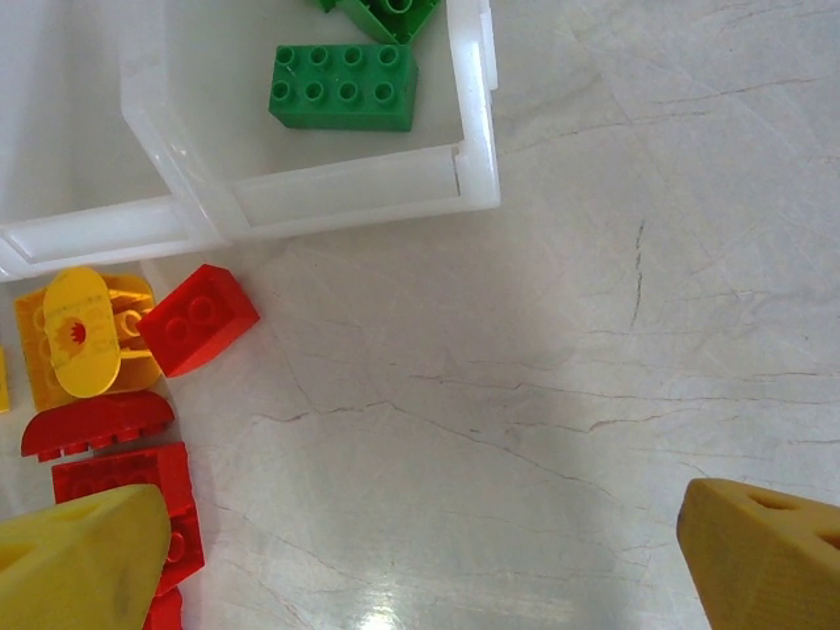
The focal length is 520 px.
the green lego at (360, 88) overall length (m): 0.065
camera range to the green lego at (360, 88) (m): 0.226
